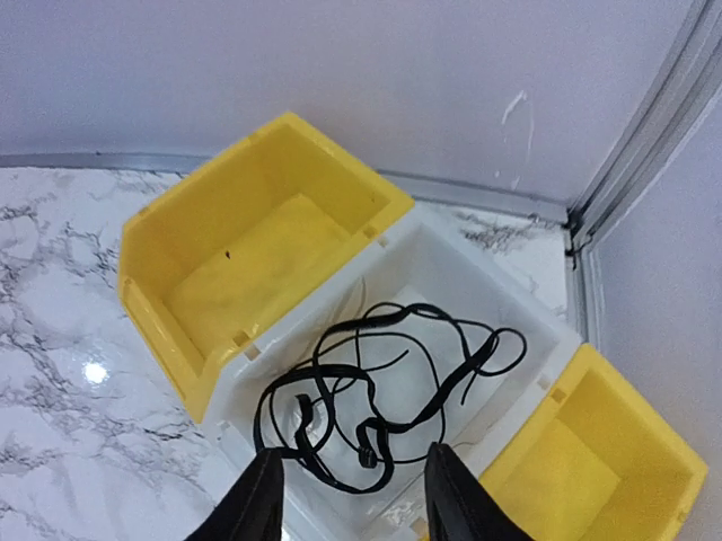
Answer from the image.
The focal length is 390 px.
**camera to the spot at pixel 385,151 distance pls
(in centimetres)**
32.7 cm.

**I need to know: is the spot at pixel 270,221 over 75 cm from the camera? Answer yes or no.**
No.

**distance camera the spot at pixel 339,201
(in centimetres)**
27.6 cm.

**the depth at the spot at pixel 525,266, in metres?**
0.287 m.

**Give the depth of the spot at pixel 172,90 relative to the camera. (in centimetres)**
29.3 cm.

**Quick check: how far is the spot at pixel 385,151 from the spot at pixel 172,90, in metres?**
0.198 m.

